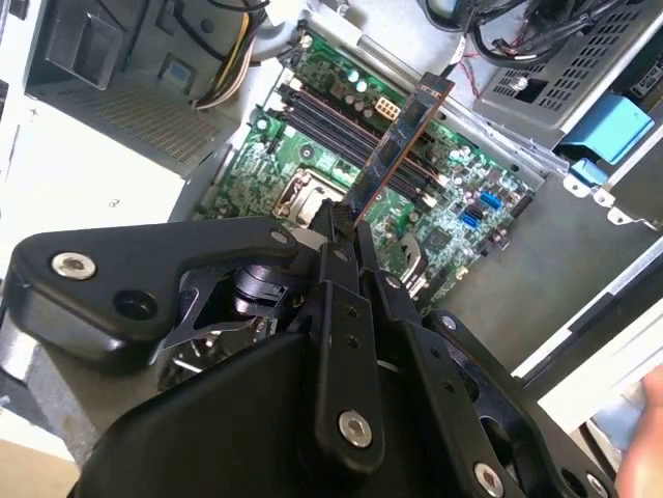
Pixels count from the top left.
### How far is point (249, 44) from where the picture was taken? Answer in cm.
31.3 cm

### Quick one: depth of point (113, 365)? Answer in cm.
6.4 cm

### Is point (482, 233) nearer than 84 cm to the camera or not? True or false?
true

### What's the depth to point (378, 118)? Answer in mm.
334 mm

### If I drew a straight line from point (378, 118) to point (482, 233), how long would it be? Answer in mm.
149 mm

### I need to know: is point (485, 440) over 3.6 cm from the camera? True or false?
true

